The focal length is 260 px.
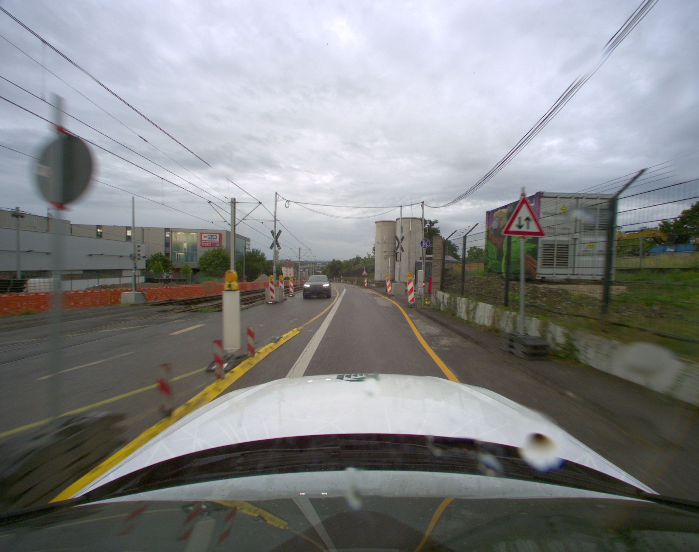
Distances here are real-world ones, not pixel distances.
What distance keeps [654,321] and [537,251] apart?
4.68 meters

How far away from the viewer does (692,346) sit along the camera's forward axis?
125 inches

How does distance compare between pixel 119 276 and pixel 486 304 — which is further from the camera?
pixel 119 276

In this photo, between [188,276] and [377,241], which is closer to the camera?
[377,241]

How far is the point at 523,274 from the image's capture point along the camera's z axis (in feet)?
27.8

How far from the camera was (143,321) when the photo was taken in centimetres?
907

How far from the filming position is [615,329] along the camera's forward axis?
155 inches

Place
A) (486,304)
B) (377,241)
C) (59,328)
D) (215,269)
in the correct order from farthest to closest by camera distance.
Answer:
(215,269), (377,241), (59,328), (486,304)

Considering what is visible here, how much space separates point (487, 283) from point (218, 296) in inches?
827

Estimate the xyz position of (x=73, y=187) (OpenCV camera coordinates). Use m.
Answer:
(-2.32, -0.71, 2.16)

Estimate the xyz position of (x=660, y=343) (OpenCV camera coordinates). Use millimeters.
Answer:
(3951, 882, 3376)

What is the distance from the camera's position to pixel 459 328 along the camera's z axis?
22.2ft

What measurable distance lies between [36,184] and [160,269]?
67.4 m

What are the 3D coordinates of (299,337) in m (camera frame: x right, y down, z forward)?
(-1.40, 1.58, 6.66)

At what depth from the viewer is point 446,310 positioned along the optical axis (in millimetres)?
9993

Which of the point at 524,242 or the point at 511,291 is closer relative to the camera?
the point at 511,291

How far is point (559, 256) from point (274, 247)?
13.9 m

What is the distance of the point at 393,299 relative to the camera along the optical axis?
16.7 meters

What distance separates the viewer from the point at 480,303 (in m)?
7.46

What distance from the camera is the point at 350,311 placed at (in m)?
11.1

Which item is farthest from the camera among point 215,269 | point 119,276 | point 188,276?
point 215,269

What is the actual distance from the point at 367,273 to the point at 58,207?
42739 millimetres

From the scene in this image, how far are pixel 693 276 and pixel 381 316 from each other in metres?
8.73
